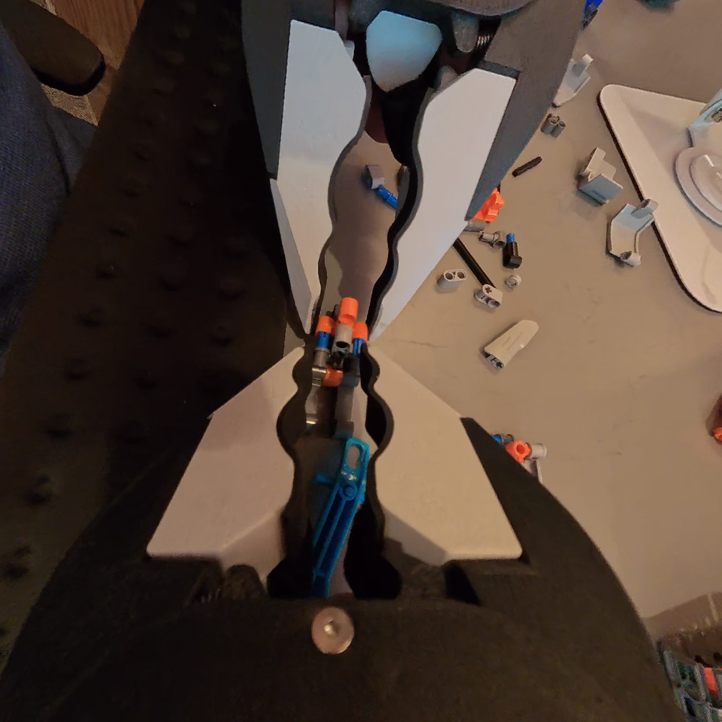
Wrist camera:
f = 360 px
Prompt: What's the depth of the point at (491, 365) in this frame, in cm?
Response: That's 20.8 cm.

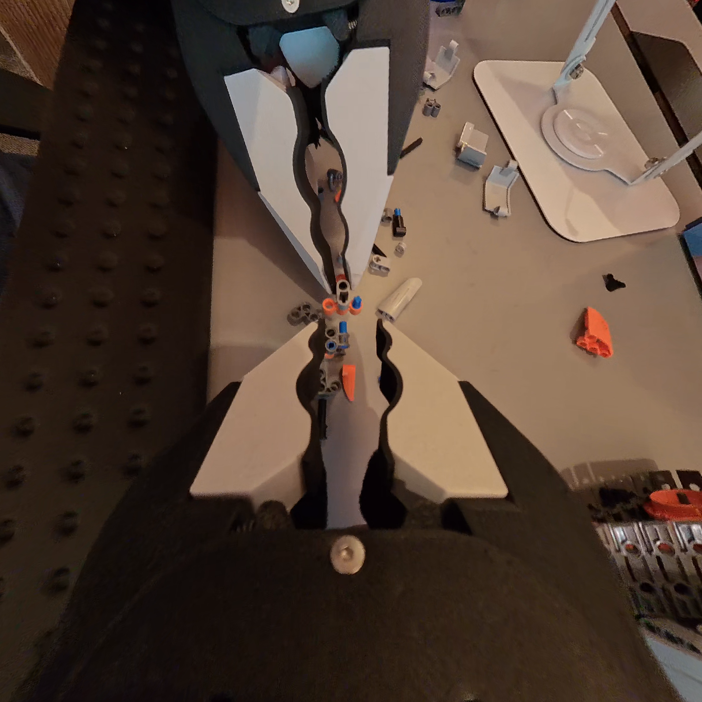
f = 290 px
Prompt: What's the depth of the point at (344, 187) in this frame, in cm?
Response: That's 13.5 cm.

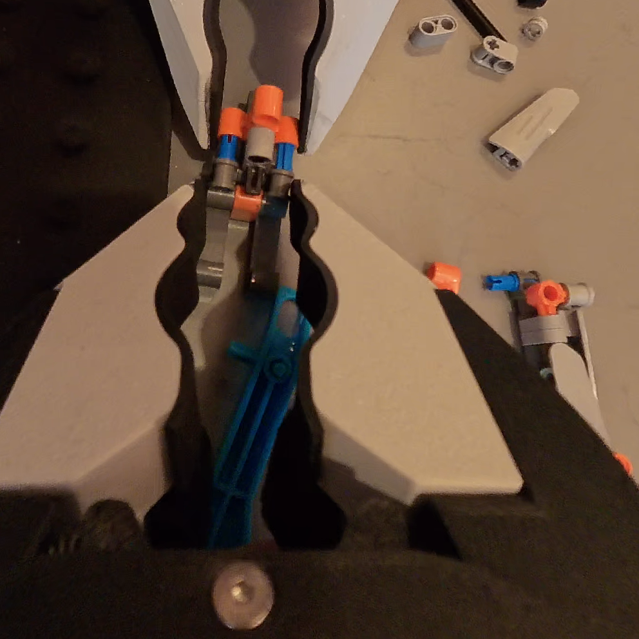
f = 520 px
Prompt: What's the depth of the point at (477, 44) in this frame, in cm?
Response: That's 19.3 cm.

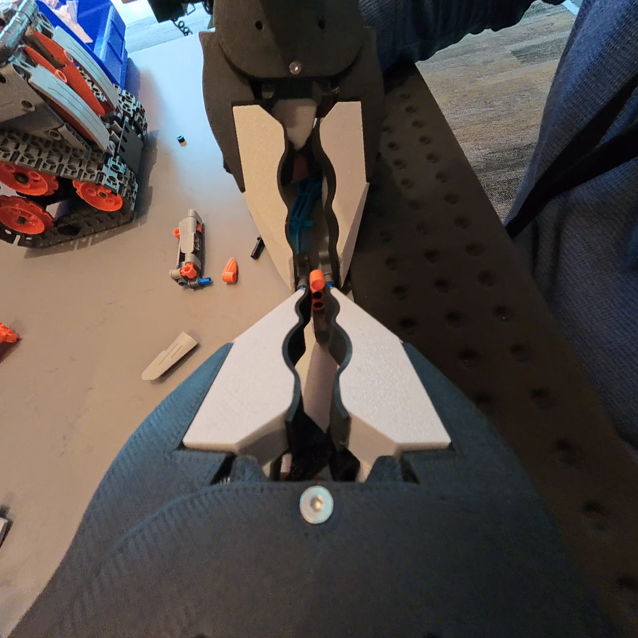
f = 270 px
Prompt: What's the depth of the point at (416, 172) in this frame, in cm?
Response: That's 19.2 cm.

